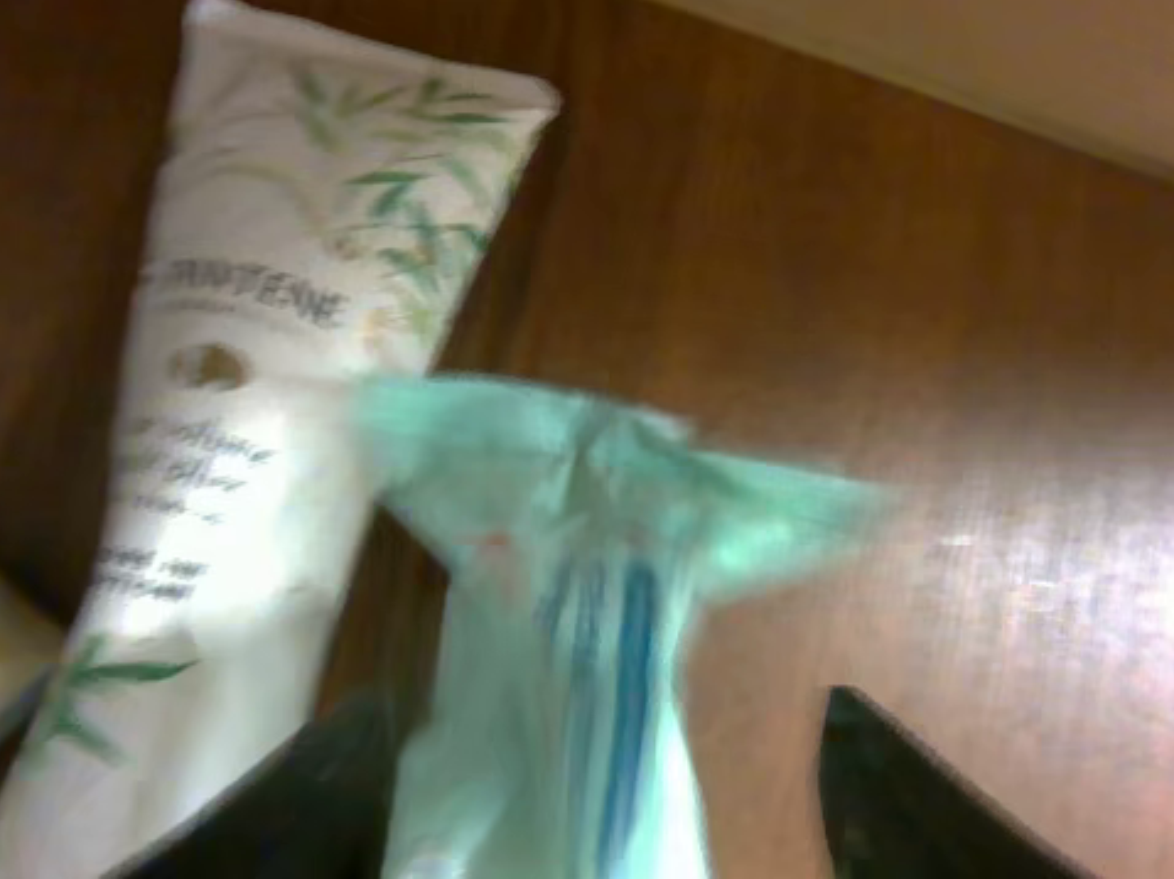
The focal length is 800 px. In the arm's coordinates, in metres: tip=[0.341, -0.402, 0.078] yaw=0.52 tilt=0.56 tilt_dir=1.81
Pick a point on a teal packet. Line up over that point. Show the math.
Teal packet: at (600, 526)
Spot straight below the gripper: (546, 646)
Gap right in the image ≈ 0.011 m
Gap up in the image ≈ 0.023 m
Image right, in the arm's axes = (cos(yaw), sin(yaw)) = (cos(0.52), sin(0.52)) = (0.868, 0.497)
Image up, in the arm's axes = (-sin(yaw), cos(yaw)) = (-0.497, 0.868)
Move = gap right * image right + gap up * image up = 0.011 * (0.868, 0.497) + 0.023 * (-0.497, 0.868) = (-0.002, 0.025) m
Target = tip + move = (0.341, -0.402) + (-0.002, 0.025) = (0.339, -0.377) m
Length of the move = sqrt((-0.002)^2 + 0.025^2) = 0.025 m
Lined up to begin with (within 0.02 m)? 0.025 >= 0.02, so no
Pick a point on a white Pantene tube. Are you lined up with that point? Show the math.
White Pantene tube: at (349, 141)
Spot straight below the gripper: (546, 646)
Gap right in the image ≈ -0.039 m
Gap up in the image ≈ 0.096 m
Image right, in the arm's axes = (cos(yaw), sin(yaw)) = (cos(0.52), sin(0.52)) = (0.868, 0.497)
Image up, in the arm's axes = (-sin(yaw), cos(yaw)) = (-0.497, 0.868)
Move = gap right * image right + gap up * image up = -0.039 * (0.868, 0.497) + 0.096 * (-0.497, 0.868) = (-0.082, 0.064) m
Target = tip + move = (0.341, -0.402) + (-0.082, 0.064) = (0.259, -0.338) m
Length of the move = sqrt((-0.082)^2 + 0.064^2) = 0.104 m
Lined up (within 0.02 m)? 0.104 >= 0.02, so no
